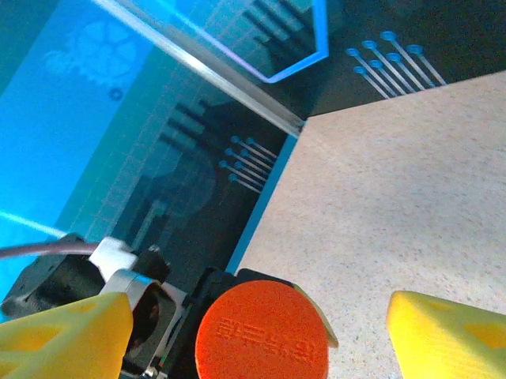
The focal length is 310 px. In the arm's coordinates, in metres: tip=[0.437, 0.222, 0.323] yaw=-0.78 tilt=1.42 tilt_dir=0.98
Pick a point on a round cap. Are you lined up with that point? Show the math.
Round cap: pixel (262, 332)
Where the gripper would land if lowered vertically: right of the picture
Error right in the picture: about -0.023 m
Error up in the picture: about 0.007 m
Picture right, in the arm's axes = (cos(yaw), sin(yaw)) = (cos(-0.78), sin(-0.78)) = (0.711, -0.703)
Picture up, in the arm's axes = (-sin(yaw), cos(yaw)) = (0.703, 0.711)
Move = error right * picture right + error up * picture up = -0.023 * (0.711, -0.703) + 0.007 * (0.703, 0.711) = (-0.011, 0.021) m
Target = tip + move = (0.437, 0.222) + (-0.011, 0.021) = (0.426, 0.243) m
Length of the move = sqrt((-0.011)^2 + 0.021^2) = 0.024 m
Lined up (within 0.02 m)? 0.024 >= 0.02, so no
